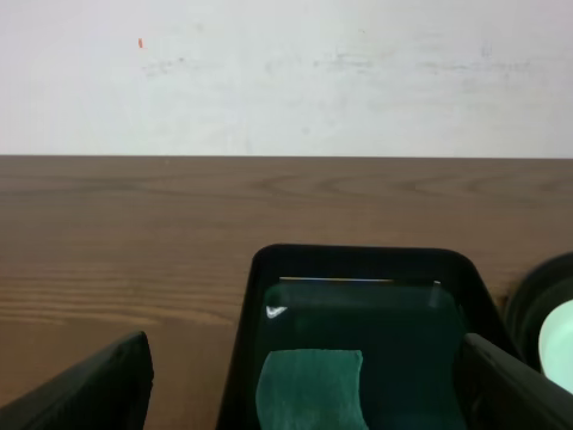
Operator: what depth is pixel <370, 315> at
Robot: 32.5cm
Operator: If you stretched a string from pixel <393, 66> straight to pixel <228, 219>, how long would it be?
Robot: 31.3cm
Operator: how far is it pixel <318, 178> to pixel <370, 315>
Robot: 26.4cm
Operator: Tell me whether pixel <345, 185> is closer to the camera than pixel <272, 269>. True or false?
Robot: False
Operator: What's the z-distance of pixel <228, 219> from the camera?
Robot: 46.3cm
Operator: Less than 80cm between the lens and pixel <318, 178>? True or false?
Robot: True
